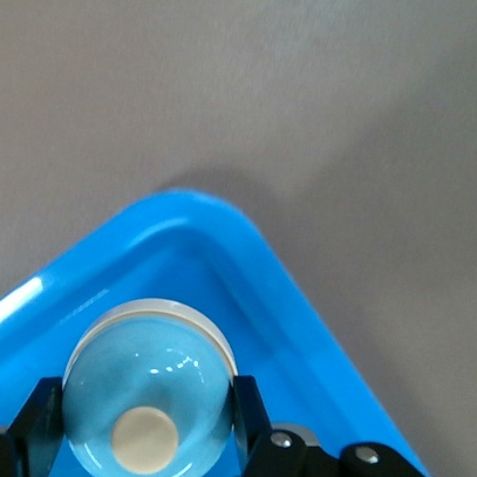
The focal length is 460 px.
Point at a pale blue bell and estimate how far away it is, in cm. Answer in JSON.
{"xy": [147, 400], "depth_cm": 13.5}
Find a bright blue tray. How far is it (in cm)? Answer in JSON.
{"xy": [267, 271], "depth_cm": 17.6}
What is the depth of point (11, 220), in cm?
21.0
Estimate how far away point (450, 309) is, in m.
0.207
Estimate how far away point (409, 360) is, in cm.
21.1
